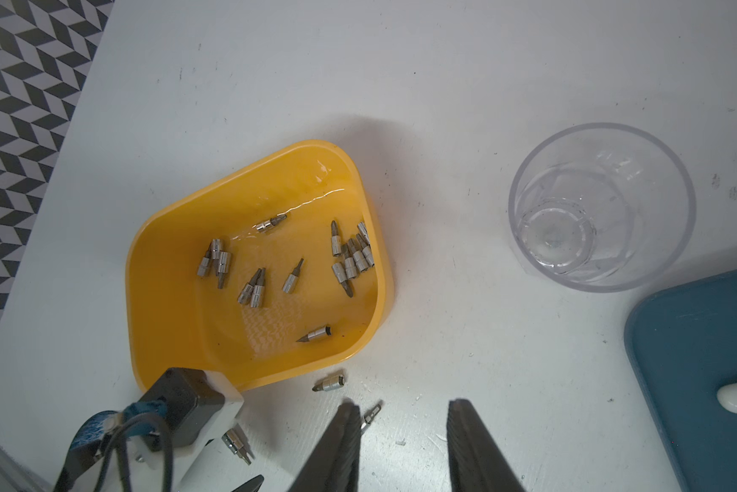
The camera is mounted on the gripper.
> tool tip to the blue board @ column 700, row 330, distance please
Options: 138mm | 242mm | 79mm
242mm
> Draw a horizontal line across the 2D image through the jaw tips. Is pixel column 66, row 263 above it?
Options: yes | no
yes
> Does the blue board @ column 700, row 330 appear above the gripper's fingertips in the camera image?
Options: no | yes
yes
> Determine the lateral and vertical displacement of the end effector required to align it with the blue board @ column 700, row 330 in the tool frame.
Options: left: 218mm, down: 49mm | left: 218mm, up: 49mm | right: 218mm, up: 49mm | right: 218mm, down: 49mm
right: 218mm, down: 49mm
